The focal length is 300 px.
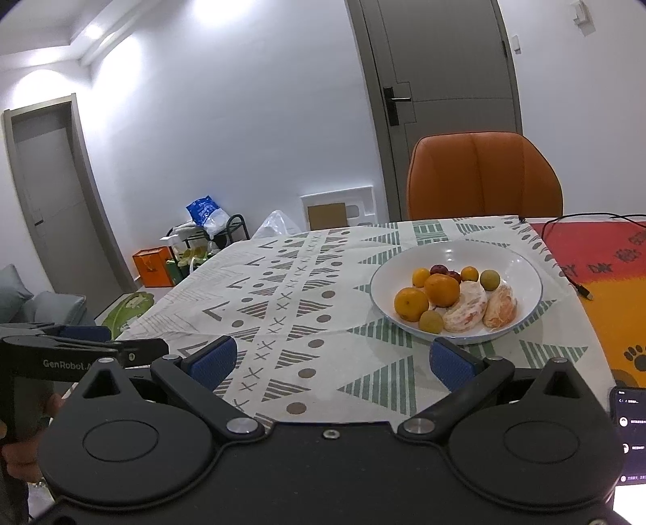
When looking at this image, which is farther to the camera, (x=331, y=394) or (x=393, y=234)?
(x=393, y=234)

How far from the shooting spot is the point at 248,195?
201.4 cm

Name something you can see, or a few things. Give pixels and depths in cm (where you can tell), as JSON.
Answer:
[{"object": "orange chair", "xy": [485, 178], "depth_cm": 78.0}, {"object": "white bowl", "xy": [520, 262], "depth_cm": 33.4}, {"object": "phone", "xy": [630, 433]}, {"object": "red-orange mat", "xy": [598, 258]}]

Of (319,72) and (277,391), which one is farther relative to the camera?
(319,72)

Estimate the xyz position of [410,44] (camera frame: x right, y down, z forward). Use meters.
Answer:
(0.454, -1.272, 1.334)

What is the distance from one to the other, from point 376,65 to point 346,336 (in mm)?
1673

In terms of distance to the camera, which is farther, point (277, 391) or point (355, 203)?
point (355, 203)

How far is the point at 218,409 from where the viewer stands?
0.061 metres

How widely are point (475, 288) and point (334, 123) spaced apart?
5.294 feet

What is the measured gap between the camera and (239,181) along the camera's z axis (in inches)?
77.99

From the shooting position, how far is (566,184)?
1.044m

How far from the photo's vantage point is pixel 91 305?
209.1 centimetres

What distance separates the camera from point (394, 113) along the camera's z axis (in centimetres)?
156.0

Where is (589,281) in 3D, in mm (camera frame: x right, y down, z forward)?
(375, 21, 317)

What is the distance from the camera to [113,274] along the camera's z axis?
2.375 meters

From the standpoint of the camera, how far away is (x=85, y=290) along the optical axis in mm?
2032

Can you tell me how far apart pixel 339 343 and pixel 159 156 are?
2.374 m

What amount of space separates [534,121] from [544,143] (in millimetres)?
150
